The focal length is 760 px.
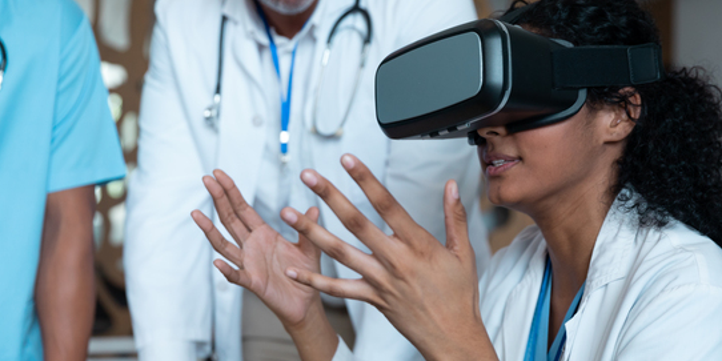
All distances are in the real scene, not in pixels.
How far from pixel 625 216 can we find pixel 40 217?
965 mm

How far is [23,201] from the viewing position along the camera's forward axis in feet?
4.25

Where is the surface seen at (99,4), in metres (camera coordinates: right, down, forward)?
(-1.06, -0.71, 3.06)

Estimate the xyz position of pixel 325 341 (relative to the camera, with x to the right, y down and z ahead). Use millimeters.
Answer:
(-56, 256, 1199)

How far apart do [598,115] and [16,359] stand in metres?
1.02

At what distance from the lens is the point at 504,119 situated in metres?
0.97

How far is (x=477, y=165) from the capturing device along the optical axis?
158 cm

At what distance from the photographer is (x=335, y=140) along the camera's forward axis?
1517 millimetres

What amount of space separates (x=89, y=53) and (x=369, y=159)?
0.57 metres

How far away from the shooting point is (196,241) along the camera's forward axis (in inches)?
62.1

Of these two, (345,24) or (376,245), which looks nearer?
(376,245)

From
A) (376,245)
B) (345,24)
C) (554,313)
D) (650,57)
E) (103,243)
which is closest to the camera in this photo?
(376,245)

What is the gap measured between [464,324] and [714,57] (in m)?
2.99

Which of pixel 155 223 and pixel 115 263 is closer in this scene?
pixel 155 223

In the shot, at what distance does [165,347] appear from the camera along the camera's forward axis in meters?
1.47

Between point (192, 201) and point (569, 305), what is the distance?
31.9 inches

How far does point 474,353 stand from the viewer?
0.89 meters

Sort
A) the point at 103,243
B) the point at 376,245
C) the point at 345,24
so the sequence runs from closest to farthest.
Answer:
the point at 376,245
the point at 345,24
the point at 103,243

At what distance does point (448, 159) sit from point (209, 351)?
0.65m

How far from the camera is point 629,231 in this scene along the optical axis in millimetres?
1075

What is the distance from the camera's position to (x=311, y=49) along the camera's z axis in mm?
1587

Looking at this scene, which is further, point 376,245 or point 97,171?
point 97,171

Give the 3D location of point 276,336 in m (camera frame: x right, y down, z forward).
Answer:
(-0.18, 0.33, 1.59)
